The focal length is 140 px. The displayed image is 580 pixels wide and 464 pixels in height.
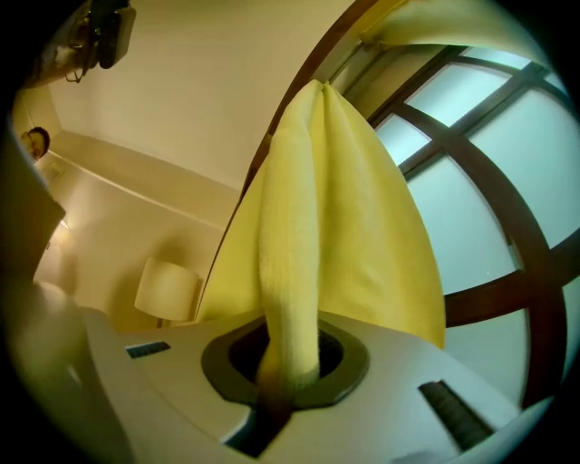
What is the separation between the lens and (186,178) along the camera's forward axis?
142.6 cm

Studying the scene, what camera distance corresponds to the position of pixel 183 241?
1.15m

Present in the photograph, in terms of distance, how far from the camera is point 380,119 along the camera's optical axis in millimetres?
321

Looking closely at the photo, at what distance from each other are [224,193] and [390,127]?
1.77m

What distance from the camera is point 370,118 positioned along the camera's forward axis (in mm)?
364

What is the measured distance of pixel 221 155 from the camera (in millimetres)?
1288

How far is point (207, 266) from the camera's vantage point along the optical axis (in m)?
1.17

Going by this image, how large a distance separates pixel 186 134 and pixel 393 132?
1791mm

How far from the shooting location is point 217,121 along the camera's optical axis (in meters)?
0.96

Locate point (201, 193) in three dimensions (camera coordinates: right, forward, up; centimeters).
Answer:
(-110.7, 145.6, 48.8)

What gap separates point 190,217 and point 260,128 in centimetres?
115.0

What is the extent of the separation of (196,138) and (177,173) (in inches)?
24.11

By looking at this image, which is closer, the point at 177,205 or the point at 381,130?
the point at 381,130

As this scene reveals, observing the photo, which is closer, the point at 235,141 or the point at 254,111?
the point at 254,111

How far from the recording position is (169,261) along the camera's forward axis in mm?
1009

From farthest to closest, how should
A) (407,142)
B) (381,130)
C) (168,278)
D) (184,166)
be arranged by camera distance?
1. (184,166)
2. (168,278)
3. (381,130)
4. (407,142)

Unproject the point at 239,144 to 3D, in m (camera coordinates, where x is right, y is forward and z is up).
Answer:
(-0.523, 1.168, 0.883)

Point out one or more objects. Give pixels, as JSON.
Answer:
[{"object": "curtain", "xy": [308, 227]}, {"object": "lamp", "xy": [168, 290]}]
